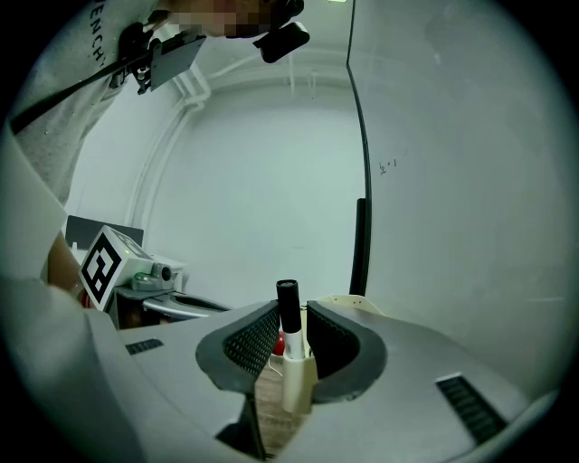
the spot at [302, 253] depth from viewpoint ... 1.21 m
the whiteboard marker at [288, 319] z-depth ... 0.10 m
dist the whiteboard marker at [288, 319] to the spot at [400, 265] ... 0.13 m
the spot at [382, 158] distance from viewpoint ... 0.17 m
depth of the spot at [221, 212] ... 1.34 m
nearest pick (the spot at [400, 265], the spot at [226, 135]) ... The spot at [400, 265]
